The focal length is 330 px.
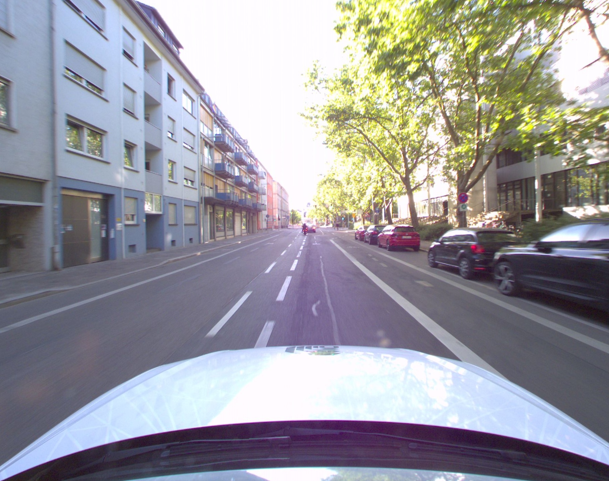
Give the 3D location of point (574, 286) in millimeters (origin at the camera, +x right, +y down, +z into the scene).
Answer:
(4369, 720, 5316)

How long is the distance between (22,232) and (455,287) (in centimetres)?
1387

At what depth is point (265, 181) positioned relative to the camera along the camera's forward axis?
64.3 m

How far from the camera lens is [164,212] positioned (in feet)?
66.2

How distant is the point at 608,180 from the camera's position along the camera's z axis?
9287 mm

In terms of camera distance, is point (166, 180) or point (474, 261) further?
point (166, 180)

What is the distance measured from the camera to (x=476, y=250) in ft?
29.1

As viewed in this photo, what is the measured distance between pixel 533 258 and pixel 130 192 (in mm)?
16878

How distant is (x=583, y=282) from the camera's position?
16.8 feet

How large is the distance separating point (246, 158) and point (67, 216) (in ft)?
97.7

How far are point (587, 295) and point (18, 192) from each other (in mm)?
14692

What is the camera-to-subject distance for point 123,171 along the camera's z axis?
622 inches

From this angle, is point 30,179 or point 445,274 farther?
point 30,179

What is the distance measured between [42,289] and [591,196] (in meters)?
33.0

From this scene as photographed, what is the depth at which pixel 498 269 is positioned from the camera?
7472 mm

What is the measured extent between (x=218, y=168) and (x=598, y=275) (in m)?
29.7

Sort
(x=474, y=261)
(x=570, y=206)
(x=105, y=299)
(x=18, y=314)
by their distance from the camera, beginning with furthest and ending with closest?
(x=570, y=206) > (x=474, y=261) > (x=105, y=299) > (x=18, y=314)

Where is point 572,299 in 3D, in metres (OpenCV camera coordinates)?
(4.49, 0.96, 5.51)

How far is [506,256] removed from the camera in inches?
275

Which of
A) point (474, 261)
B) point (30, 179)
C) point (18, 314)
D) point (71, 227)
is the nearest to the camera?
point (18, 314)

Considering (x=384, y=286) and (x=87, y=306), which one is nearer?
(x=87, y=306)

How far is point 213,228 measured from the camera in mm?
30386

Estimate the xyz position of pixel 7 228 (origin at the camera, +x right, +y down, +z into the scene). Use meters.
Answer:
(-10.17, -0.43, 11.29)
